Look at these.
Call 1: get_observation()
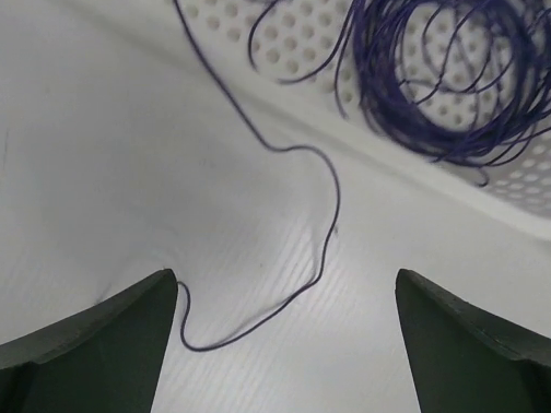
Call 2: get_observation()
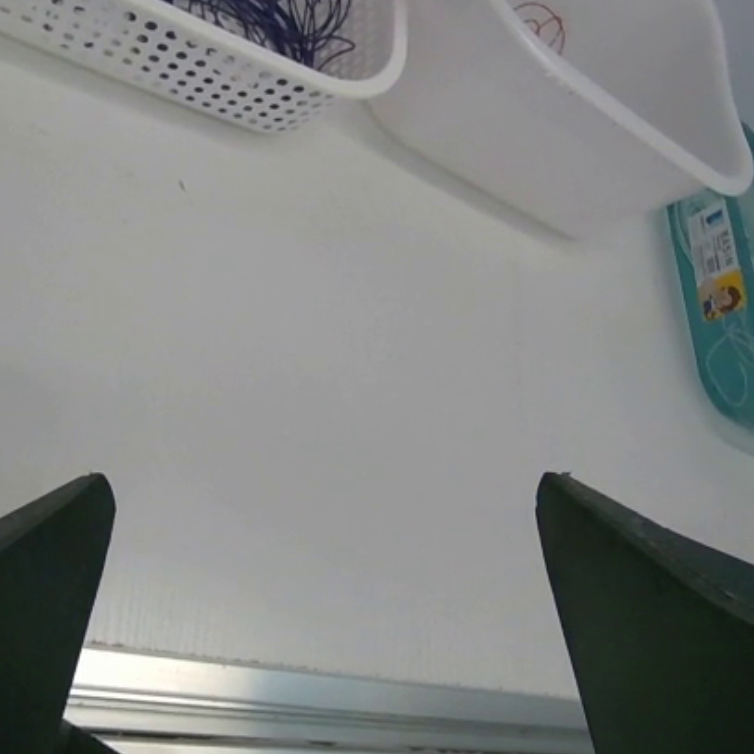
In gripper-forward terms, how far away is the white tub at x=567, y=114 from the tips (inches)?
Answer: 14.9
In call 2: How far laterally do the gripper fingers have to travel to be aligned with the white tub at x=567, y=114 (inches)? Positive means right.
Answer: +6.4
